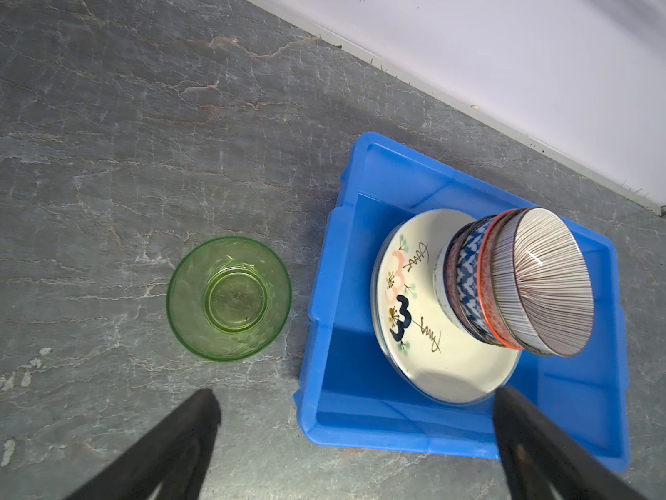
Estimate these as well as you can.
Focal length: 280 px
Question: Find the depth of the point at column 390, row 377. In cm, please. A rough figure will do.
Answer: 32 centimeters

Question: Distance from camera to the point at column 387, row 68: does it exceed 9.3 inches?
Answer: yes

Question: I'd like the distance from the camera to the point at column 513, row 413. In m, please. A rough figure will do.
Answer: 0.08 meters

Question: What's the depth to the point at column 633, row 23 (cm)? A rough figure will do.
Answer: 32 centimeters

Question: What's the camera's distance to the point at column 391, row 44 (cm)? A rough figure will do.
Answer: 40 centimeters

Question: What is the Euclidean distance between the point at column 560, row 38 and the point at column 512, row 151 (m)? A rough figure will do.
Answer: 0.15 meters

